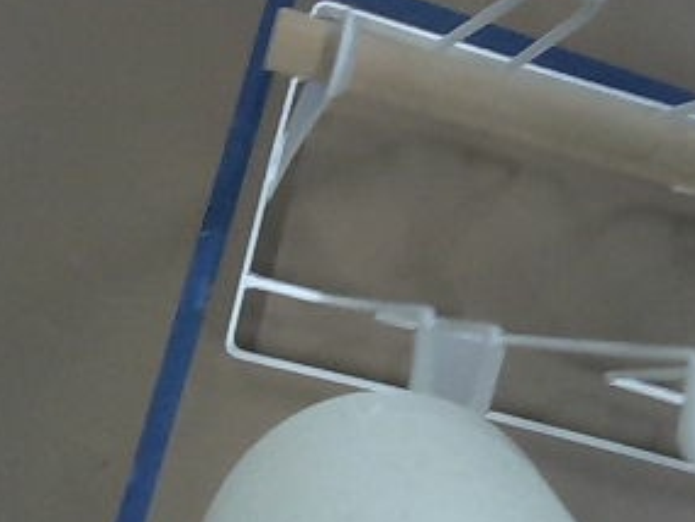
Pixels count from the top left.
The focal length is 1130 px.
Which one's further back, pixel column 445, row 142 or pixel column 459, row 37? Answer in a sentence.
The more distant is pixel column 445, row 142.

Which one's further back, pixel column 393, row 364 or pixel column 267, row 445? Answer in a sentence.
The more distant is pixel column 393, row 364.

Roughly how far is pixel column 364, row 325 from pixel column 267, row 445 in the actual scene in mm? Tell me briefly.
Best guess: 218 millimetres.

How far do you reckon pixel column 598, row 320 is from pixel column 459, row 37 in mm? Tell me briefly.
Roughly 141 millimetres in a straight line.

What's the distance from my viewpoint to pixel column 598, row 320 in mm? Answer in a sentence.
Pixel column 598, row 320 sits about 422 millimetres away.

